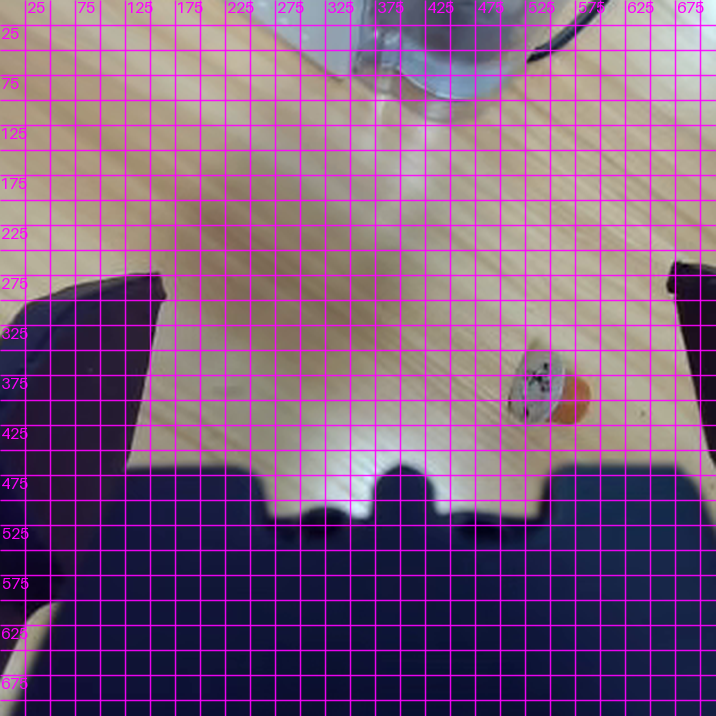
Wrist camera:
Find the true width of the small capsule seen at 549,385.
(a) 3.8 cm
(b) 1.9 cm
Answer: a
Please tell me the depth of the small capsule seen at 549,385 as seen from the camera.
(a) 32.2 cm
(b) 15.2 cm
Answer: a
